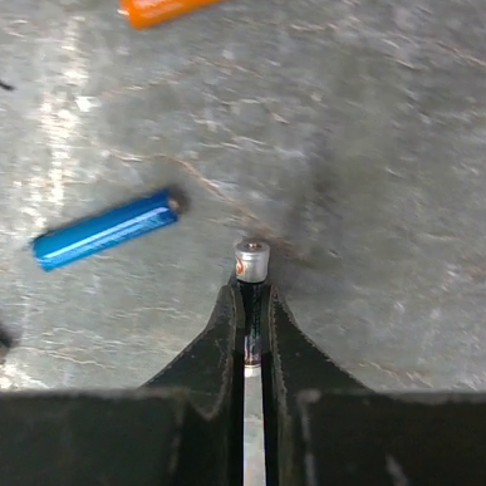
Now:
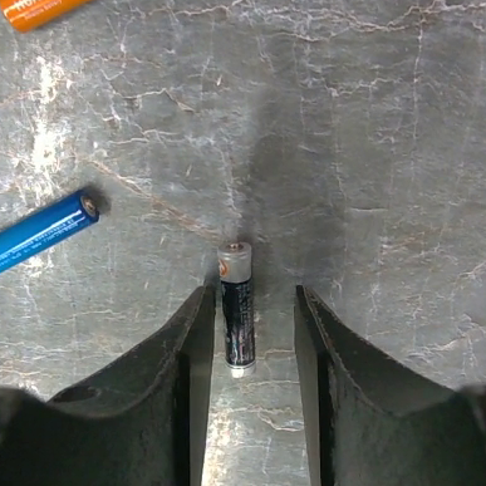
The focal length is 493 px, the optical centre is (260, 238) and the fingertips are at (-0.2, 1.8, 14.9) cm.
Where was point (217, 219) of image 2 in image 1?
[294, 230]
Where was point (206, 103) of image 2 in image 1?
[301, 117]
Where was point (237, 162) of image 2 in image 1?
[322, 178]
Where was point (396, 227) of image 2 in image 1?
[465, 257]
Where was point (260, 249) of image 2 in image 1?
[329, 263]
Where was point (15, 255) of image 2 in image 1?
[92, 245]
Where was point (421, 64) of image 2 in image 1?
out of view
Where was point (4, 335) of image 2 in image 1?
[65, 322]
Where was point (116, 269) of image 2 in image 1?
[186, 269]
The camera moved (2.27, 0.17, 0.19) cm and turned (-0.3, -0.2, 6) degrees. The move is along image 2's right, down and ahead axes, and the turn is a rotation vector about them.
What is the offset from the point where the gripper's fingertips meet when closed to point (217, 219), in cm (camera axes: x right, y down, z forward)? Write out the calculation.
Same point in image 1: (294, 230)
Lens distortion: small
Corrected for the turn = (294, 230) rotated by (0.3, 0.2, -6) degrees = (295, 224)
Disparity in x = 295 - 217 = 78 px
Pixels from centre = 295 - 260 = 35 px
Depth = (focal length * move right - pixels from centre * move ahead) / disparity = (493 * 2.27 - 35 * 0.19) / 78 = (1119.11 - 6.65) / 78 = 1112.46 / 78 = 14.3 cm
Right of the camera = (x - centre x) * depth / focal length = (217 - 260) * 14.3 / 493 = -1.2 cm
Down from the camera = (y - centre y) * depth / focal length = (219 - 238) * 14.3 / 493 = -0.6 cm
Offset = (right, down, depth) - fingertips = (-1.2, -0.6, 14.3) - (-0.2, 1.8, 14.9) = (-1.0, -2.4, -0.6) cm
Would closing now pinch that exact spot? no
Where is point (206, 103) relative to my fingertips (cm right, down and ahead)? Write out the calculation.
Same point in image 1: (301, 117)
Lens distortion: small
Corrected for the turn = (301, 117) rotated by (0.3, 0.2, -6) degrees = (290, 111)
Disparity in x = 290 - 206 = 84 px
Pixels from centre = 290 - 260 = 30 px
Depth = (focal length * move right - pixels from centre * move ahead) / disparity = (493 * 2.27 - 30 * 0.19) / 84 = (1119.11 - 5.7) / 84 = 1113.41 / 84 = 13.3 cm
Right of the camera = (x - centre x) * depth / focal length = (206 - 260) * 13.3 / 493 = -1.5 cm
Down from the camera = (y - centre y) * depth / focal length = (103 - 238) * 13.3 / 493 = -3.6 cm
Offset = (right, down, depth) - fingertips = (-1.5, -3.6, 13.3) - (-0.2, 1.8, 14.9) = (-1.3, -5.4, -1.6) cm
Would closing now pinch that exact spot? no
